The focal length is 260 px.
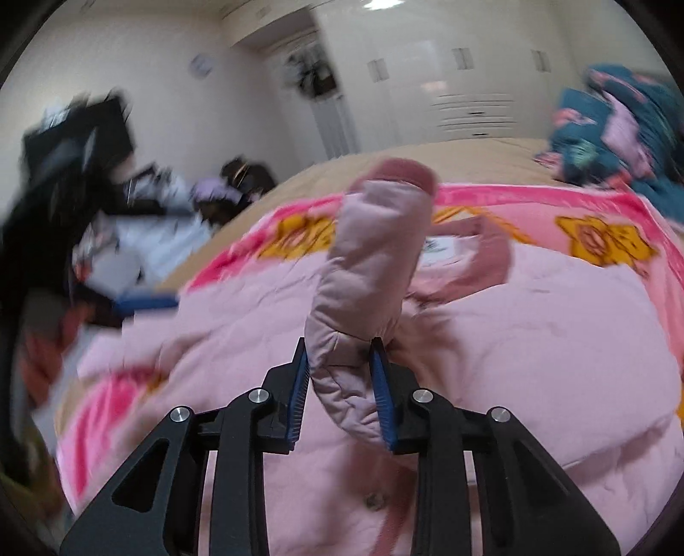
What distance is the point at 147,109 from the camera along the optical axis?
122.9 cm

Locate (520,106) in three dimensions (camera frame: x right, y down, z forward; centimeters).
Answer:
(162.8, -157.1, 154.1)

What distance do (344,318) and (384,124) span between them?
8.286ft

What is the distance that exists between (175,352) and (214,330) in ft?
0.21

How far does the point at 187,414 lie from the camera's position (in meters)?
0.07

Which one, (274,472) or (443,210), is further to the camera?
(443,210)

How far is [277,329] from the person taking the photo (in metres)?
0.29

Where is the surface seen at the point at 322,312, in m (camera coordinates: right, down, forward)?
(-0.008, 0.015, 0.122)

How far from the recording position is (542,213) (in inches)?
14.57

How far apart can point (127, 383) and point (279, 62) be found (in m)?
3.58

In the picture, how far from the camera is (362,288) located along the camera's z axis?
0.12m

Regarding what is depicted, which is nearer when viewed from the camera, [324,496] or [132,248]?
[324,496]

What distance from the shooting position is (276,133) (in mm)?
2752

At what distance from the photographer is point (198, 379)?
0.803 feet

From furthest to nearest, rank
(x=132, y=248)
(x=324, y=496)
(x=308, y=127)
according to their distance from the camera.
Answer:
(x=308, y=127)
(x=132, y=248)
(x=324, y=496)

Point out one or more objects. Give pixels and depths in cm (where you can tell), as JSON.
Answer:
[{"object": "ceiling lamp", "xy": [380, 4]}, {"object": "glossy wardrobe doors", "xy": [465, 77], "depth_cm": 158.1}]

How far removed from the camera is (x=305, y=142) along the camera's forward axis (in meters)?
3.04

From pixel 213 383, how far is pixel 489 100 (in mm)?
2653
